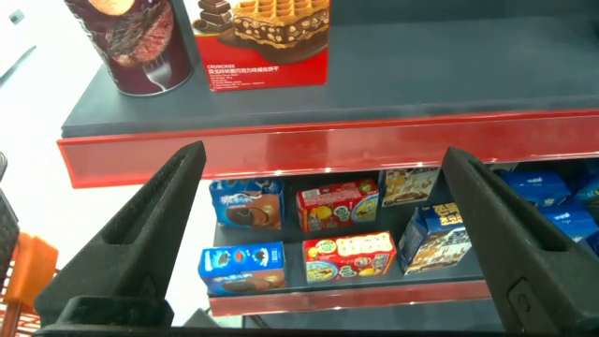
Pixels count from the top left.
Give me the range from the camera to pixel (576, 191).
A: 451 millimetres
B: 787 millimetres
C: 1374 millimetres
A: 451 millimetres
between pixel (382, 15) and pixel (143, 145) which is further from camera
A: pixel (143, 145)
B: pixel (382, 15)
B: pixel (382, 15)
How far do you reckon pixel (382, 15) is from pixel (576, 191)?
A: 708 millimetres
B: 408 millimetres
B: 408 millimetres
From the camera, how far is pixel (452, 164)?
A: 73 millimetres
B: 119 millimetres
B: 119 millimetres
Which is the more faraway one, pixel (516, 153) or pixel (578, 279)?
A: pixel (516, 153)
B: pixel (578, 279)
A: pixel (516, 153)
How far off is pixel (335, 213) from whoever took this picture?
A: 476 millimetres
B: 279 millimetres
A: 476 millimetres
